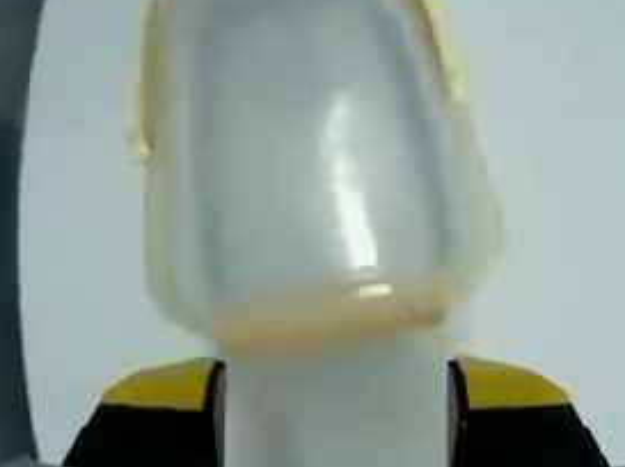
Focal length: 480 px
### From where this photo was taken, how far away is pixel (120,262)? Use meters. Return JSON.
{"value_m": 0.226}

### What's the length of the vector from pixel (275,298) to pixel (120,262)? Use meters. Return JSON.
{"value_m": 0.096}

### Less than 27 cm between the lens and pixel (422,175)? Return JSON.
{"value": true}

